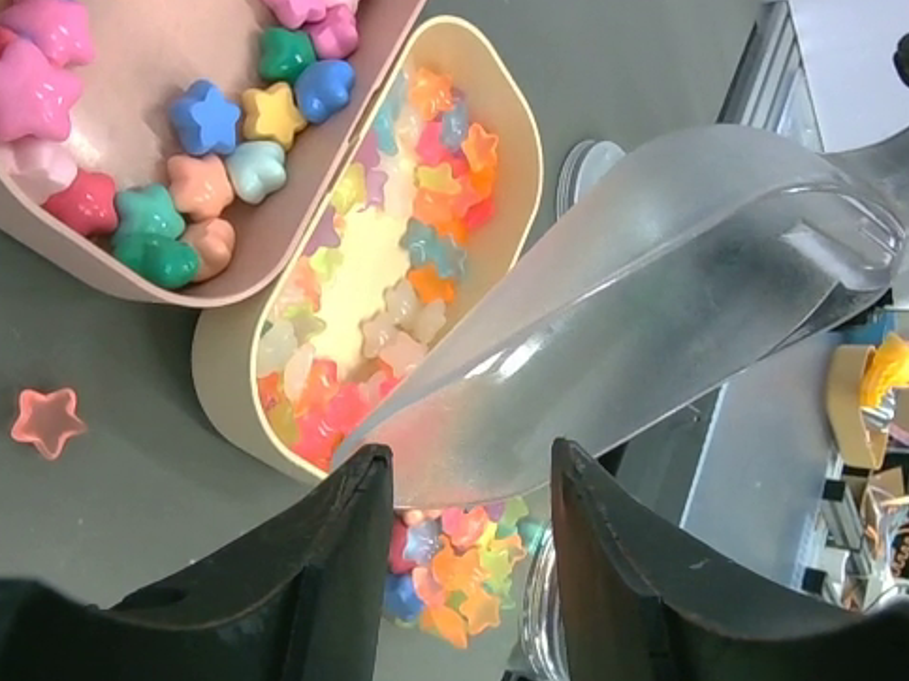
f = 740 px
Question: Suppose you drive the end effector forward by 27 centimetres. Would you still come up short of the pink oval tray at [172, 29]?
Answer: no

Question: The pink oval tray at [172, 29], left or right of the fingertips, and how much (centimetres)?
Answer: Roughly 9.7 centimetres left for the pink oval tray at [172, 29].

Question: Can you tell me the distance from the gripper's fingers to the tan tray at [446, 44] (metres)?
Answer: It measures 0.213 metres.

